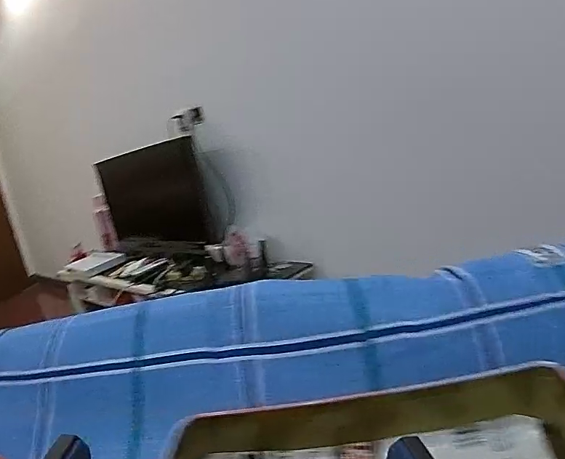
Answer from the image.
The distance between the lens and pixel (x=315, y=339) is 28 cm.
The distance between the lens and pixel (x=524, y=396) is 20 cm.
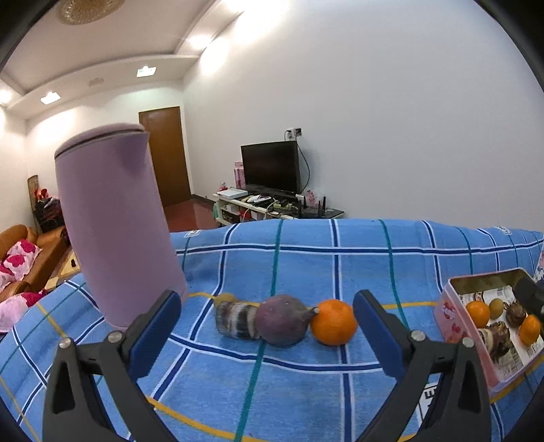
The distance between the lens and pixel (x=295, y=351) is 17 cm.
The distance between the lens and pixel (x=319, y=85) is 129 cm.
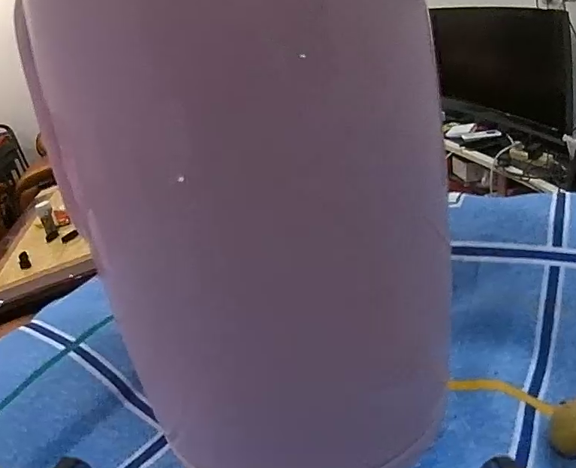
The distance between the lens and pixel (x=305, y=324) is 12 cm.
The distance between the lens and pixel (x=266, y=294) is 12 cm.
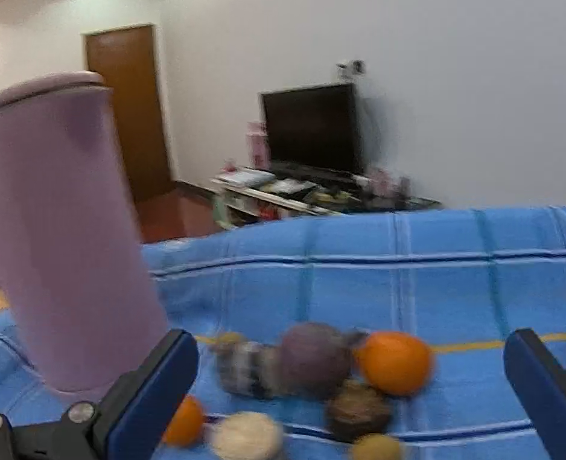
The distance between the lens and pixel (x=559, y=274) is 25 cm.
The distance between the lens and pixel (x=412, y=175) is 162 cm.
